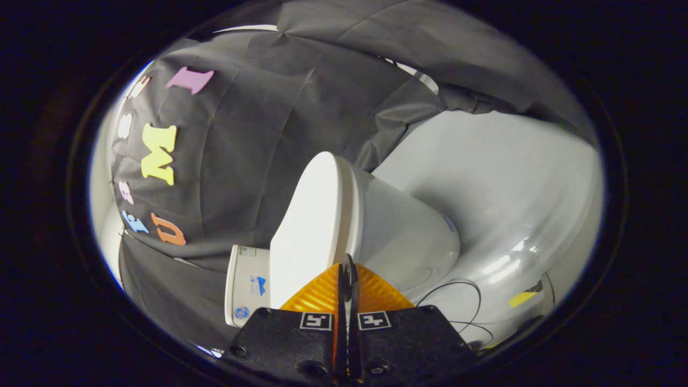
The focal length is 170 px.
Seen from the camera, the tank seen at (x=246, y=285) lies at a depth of 0.41 metres.
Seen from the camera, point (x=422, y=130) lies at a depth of 0.72 metres.
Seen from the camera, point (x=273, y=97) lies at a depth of 0.65 metres.
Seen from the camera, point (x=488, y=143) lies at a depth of 0.39 metres.
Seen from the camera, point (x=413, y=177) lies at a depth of 0.70 metres.
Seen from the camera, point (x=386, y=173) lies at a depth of 0.90 metres.
